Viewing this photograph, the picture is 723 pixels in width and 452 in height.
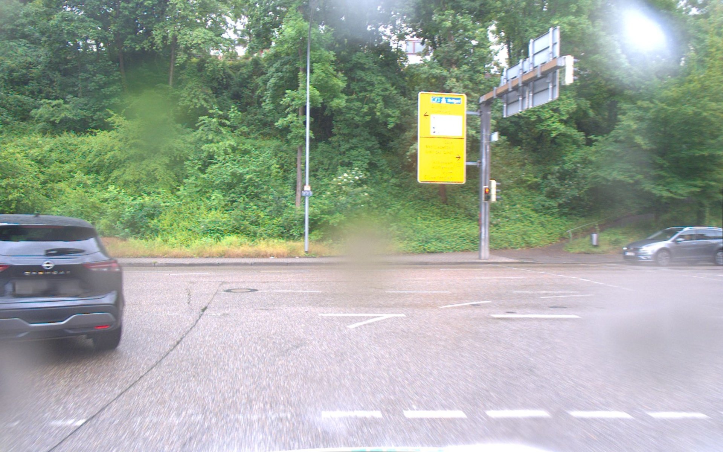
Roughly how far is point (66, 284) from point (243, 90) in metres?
35.9

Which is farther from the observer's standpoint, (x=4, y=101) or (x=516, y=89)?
(x=4, y=101)

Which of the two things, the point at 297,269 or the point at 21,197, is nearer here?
the point at 297,269

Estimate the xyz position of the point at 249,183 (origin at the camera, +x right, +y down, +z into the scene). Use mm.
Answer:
(-5590, -1774, 28851)

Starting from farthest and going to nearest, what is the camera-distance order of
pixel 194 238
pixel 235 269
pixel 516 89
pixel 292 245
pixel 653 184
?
pixel 653 184
pixel 194 238
pixel 292 245
pixel 516 89
pixel 235 269

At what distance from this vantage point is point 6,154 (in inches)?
1010

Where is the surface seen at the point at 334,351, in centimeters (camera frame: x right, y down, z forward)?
(-40, 148, 728)

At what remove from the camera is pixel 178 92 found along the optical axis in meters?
35.8

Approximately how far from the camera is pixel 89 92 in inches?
1484

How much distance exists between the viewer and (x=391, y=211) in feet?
95.0

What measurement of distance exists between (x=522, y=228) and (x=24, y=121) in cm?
3051

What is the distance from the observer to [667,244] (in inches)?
923

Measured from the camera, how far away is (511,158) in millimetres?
35863

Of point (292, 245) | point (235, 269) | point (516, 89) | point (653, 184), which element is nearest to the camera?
point (235, 269)

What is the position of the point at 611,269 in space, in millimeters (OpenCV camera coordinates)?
(8537, 1554, 21268)

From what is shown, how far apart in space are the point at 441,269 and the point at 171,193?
15021mm

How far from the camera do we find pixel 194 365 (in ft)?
21.6

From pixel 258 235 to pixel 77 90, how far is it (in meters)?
18.5

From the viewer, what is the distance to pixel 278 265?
2287 centimetres

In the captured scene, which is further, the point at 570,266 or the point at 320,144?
the point at 320,144

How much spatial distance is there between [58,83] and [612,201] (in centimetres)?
3563

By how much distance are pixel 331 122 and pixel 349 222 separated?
14652 mm

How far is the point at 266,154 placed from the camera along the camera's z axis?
28.9 m
